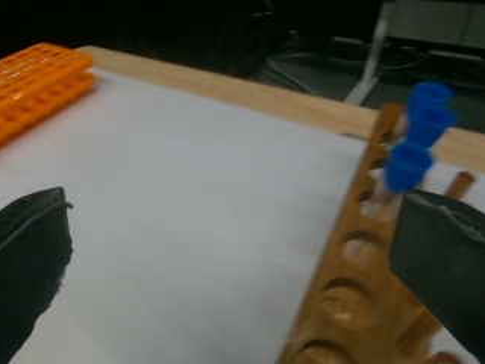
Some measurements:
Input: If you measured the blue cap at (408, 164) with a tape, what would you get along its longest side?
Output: 2.2 centimeters
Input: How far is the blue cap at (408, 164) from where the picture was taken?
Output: 13.8 centimeters
